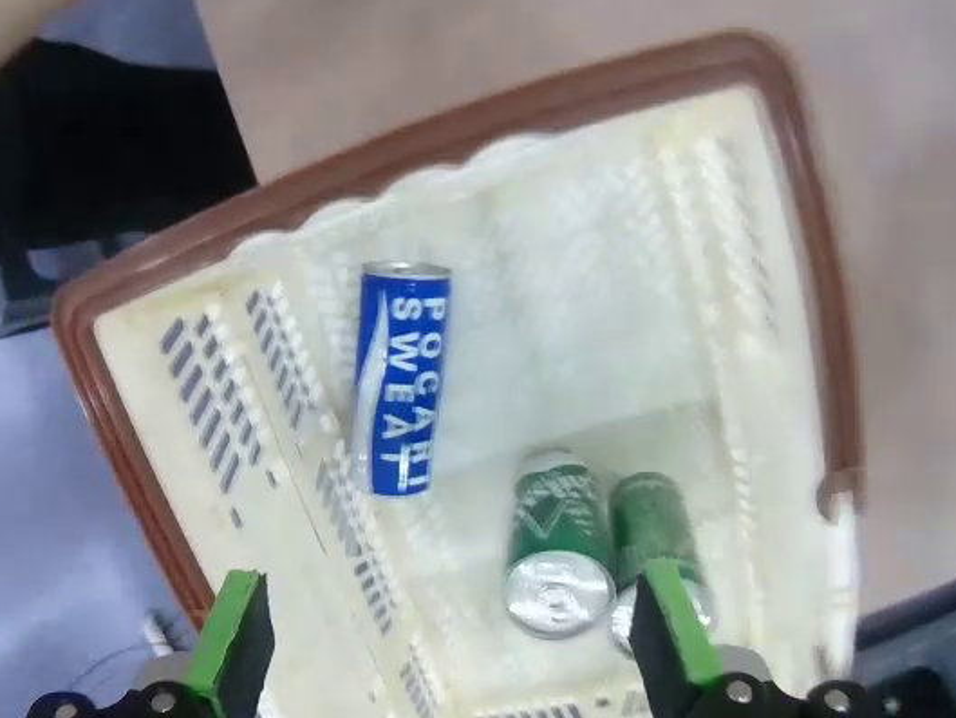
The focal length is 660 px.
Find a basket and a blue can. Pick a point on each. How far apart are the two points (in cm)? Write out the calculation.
Basket: at (624, 214), depth ≈ 34.6 cm
Blue can: at (402, 322), depth ≈ 34.6 cm
Offset across the image ≈ 14.1 cm
Depth offset = 34.6 − 34.6 = 0.0 cm
Straight-line distance = √(offset across the image² + depth offset²) = √(14.1² + 0.0²) = 14.1 cm
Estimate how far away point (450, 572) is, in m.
0.440
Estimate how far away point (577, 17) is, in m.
0.319
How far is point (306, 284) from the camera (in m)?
0.396
